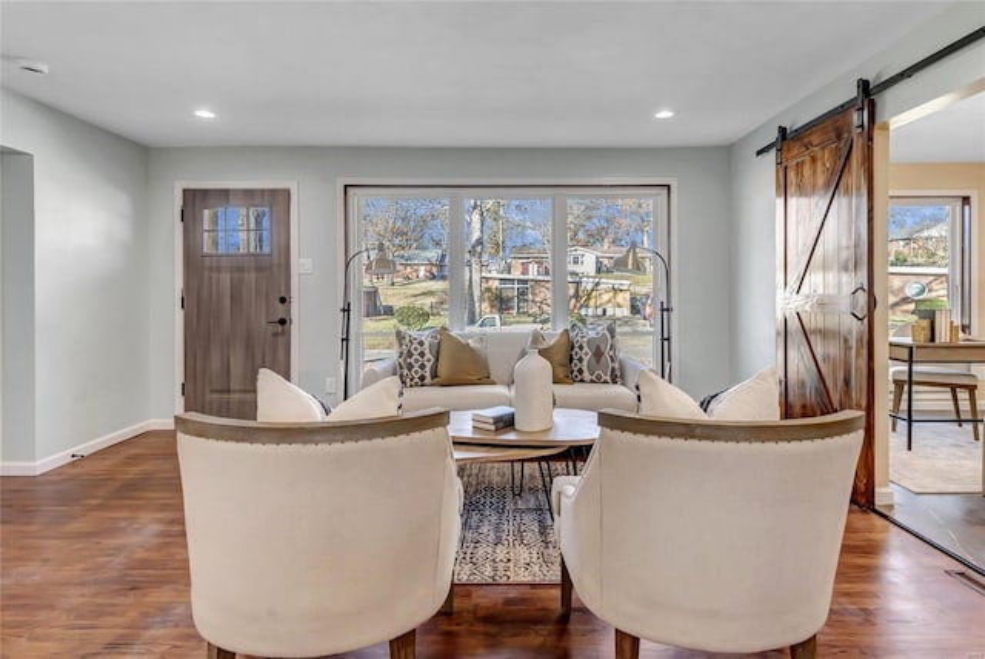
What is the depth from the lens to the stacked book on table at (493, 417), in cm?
254.3
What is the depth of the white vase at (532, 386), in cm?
252.7
